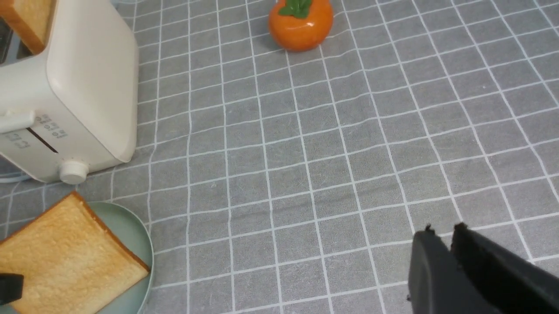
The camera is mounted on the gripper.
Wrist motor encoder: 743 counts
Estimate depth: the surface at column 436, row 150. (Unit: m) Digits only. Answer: 0.446
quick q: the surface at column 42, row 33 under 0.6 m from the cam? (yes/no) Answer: yes
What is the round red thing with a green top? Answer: A tomato
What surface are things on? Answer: Grey square tiles
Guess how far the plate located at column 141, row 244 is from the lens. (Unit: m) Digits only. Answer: 0.449
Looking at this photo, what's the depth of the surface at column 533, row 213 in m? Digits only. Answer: 0.391
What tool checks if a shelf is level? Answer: A spirit level
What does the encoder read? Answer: 743 counts
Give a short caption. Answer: A toaster, a plate of bread and a tomato sit on a grey tiled counter.
